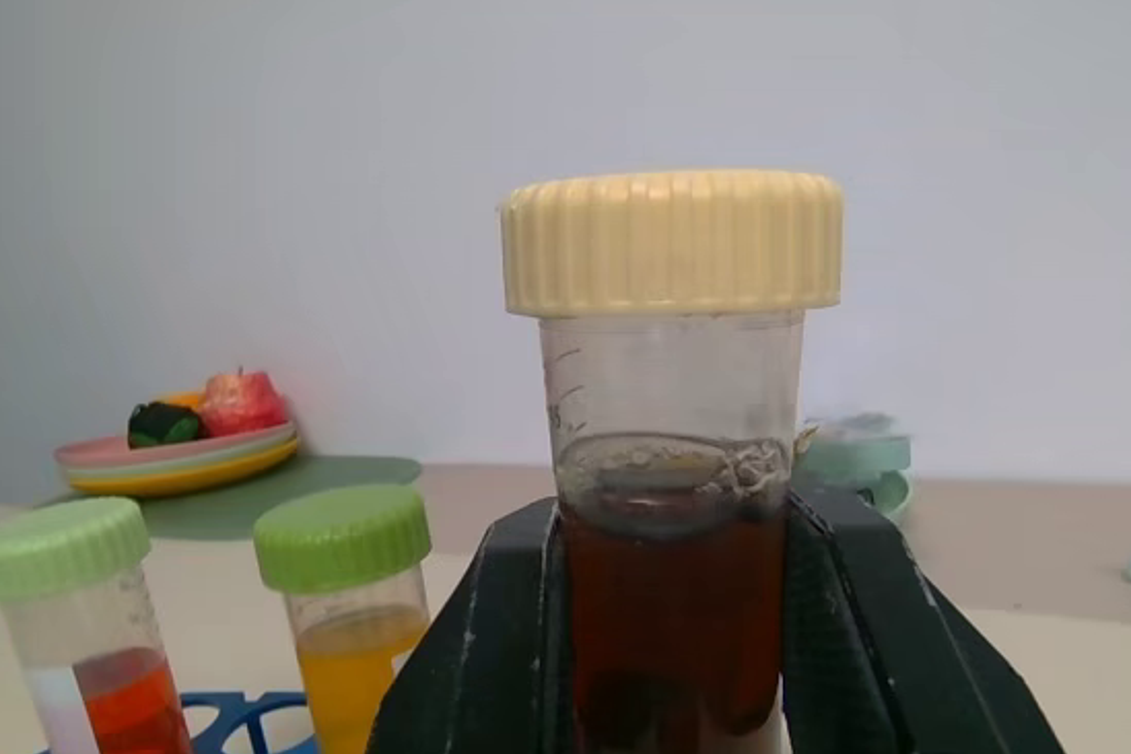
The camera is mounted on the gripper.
<question>How much is the width of the green cap seen at (349, 536)?</question>
<answer>About 3.3 centimeters, judging by the image.</answer>
